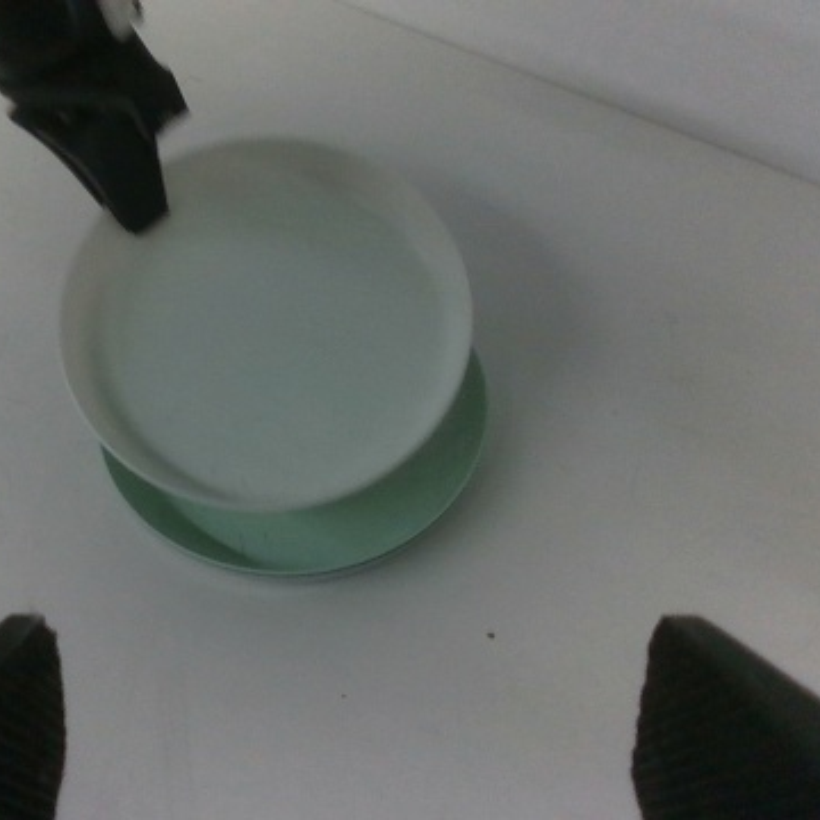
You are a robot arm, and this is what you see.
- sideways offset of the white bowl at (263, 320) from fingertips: 2.3 centimetres left
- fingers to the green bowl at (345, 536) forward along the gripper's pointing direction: 31.7 centimetres
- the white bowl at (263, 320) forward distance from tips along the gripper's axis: 37.0 centimetres
